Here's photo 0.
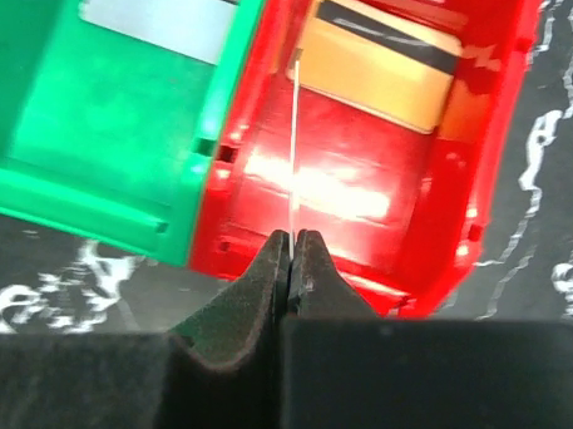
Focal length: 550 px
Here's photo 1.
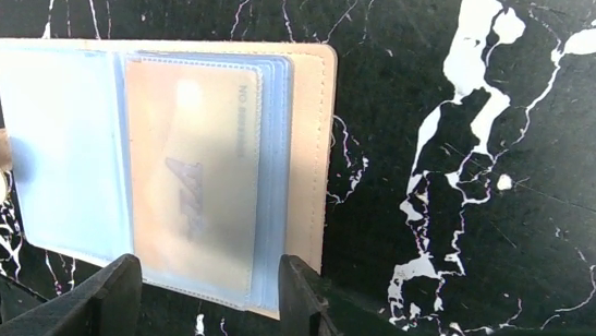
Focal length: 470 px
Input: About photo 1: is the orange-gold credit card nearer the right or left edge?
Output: left
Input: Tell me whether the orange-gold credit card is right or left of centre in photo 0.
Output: right
